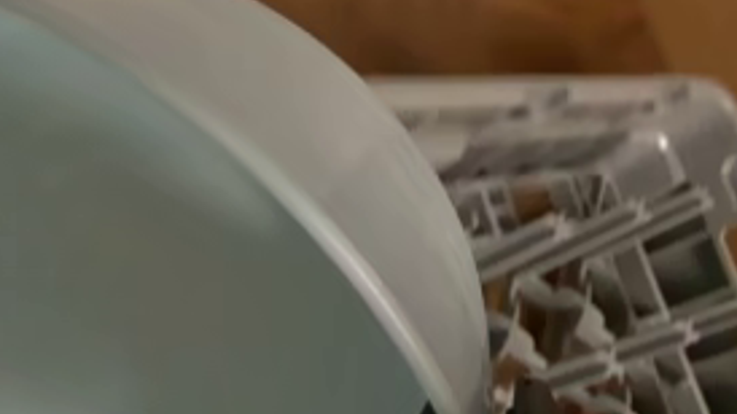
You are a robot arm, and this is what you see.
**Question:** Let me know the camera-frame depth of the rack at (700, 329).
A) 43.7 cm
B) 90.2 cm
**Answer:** A)

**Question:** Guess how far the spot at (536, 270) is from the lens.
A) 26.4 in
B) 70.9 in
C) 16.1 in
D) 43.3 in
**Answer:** C)

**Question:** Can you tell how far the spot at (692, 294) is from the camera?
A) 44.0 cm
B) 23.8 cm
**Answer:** A)

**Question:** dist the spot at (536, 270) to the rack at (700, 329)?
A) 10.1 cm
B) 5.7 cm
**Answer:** A)

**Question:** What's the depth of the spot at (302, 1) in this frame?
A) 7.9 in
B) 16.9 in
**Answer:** B)

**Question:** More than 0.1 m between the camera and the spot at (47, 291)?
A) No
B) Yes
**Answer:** B)

